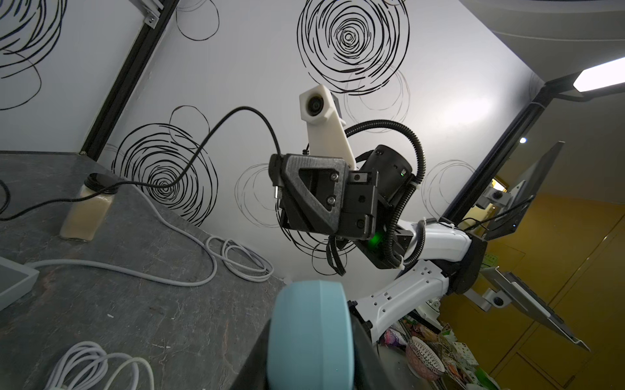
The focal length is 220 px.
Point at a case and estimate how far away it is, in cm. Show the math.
Pixel: (311, 337)
Opposite edges: (269, 335), (352, 335)
Apparent size = 352 - 269 = 83 px
Real size ~ 2.6 cm
Depth = focal length * real size / apparent size = 220 * 2.6 / 83 = 6.9 cm
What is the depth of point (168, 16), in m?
0.60
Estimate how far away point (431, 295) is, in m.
0.45
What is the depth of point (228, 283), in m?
0.51
